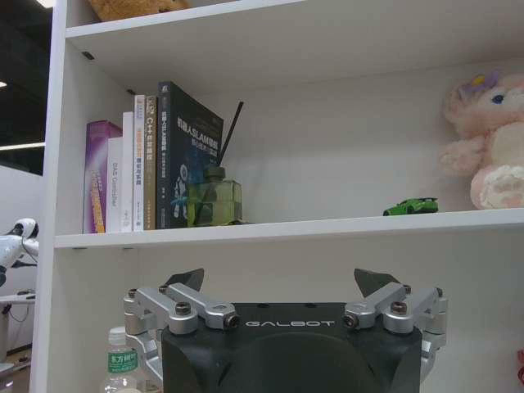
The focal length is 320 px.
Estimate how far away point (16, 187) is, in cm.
377.0
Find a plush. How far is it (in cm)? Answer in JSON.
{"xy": [488, 138], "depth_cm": 53.8}
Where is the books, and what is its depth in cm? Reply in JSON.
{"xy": [151, 163], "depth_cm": 53.0}
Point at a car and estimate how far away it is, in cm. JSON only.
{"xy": [411, 206], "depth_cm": 42.5}
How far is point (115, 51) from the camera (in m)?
0.569
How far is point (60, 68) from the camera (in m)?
0.523
